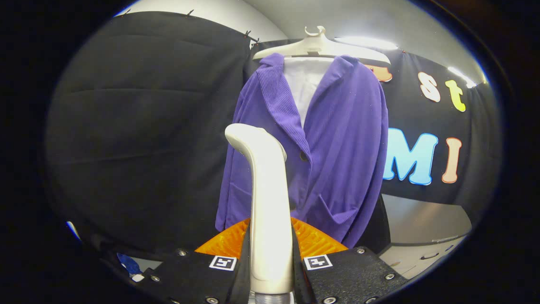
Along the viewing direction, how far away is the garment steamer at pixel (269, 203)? 11.7 cm
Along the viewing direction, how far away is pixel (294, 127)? 29.1 cm
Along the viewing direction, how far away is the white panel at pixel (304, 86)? 31.6 cm
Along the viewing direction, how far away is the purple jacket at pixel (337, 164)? 27.3 cm
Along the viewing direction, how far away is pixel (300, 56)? 32.9 cm
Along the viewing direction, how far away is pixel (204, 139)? 86.8 cm
